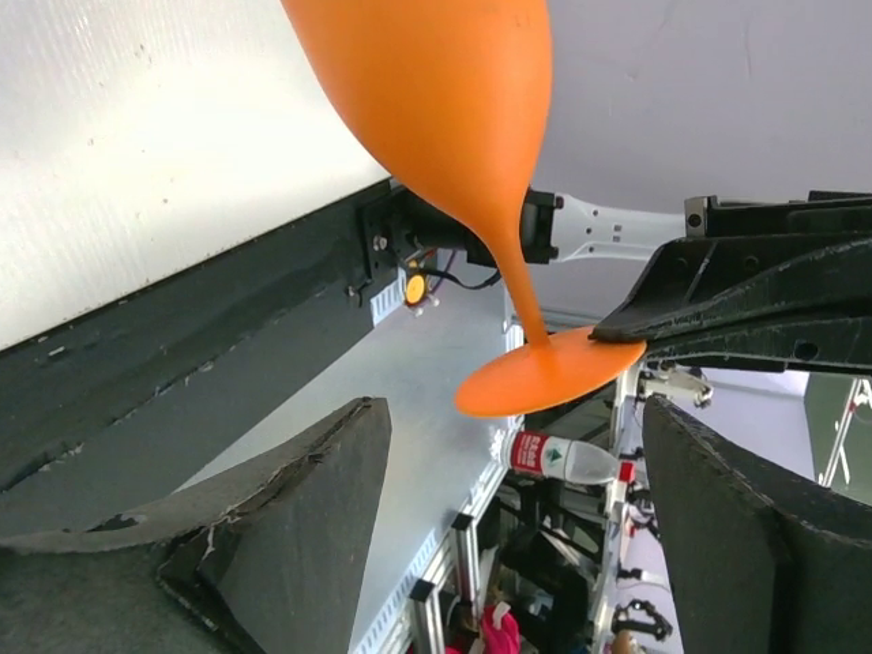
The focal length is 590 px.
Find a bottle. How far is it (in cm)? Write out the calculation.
Position in the image: (541, 455)
Endpoints: (504, 447), (618, 470)
Span in the image = √((618 - 504)² + (470 - 447)²) = 116 px
Real span ≈ 18.5 cm
Distance from the camera = focal length × real span / span in the image = 590 × 18.5 / 116 = 94.1 cm
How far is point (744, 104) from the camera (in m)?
0.738
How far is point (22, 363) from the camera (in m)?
0.276
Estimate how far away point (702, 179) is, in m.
0.797
